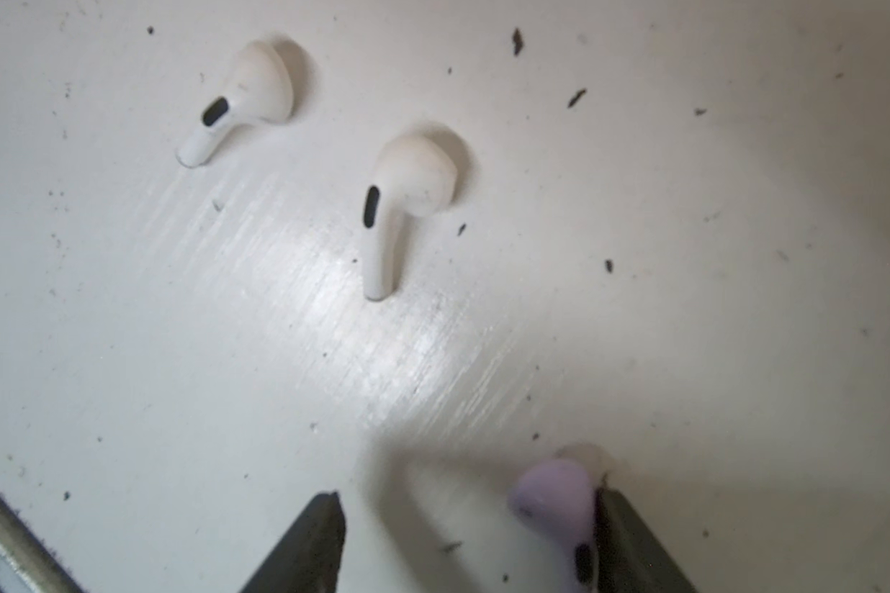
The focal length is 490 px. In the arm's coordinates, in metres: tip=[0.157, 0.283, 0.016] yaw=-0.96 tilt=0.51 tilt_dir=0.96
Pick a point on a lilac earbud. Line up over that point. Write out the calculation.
Lilac earbud: pixel (551, 496)
Where the gripper would land: (468, 498)
Gap right in the image ≈ 0.018 m
Gap up in the image ≈ 0.006 m
Image right, in the arm's axes = (cos(yaw), sin(yaw)) = (cos(-0.96), sin(-0.96)) = (0.574, -0.819)
Image up, in the arm's axes = (-sin(yaw), cos(yaw)) = (0.819, 0.574)
Move = gap right × image right + gap up × image up = 0.018 × (0.574, -0.819) + 0.006 × (0.819, 0.574) = (0.015, -0.011) m
Goal = tip + move = (0.157, 0.283) + (0.015, -0.011) = (0.172, 0.272) m
Length of the move = √(0.015² + (-0.011)²) = 0.019 m
Lined up already (within 0.02 m)? 0.019 < 0.02, so yes
